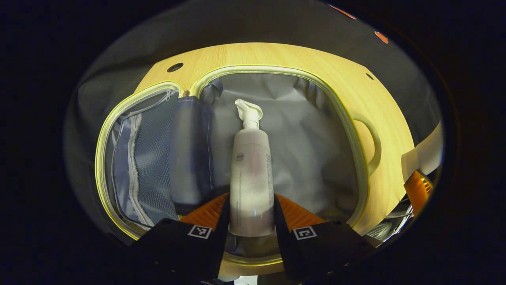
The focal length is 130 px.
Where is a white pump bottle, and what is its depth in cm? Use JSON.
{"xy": [252, 191], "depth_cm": 11.5}
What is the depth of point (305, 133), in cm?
22.3
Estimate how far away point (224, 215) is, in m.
0.095
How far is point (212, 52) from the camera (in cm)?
32.8
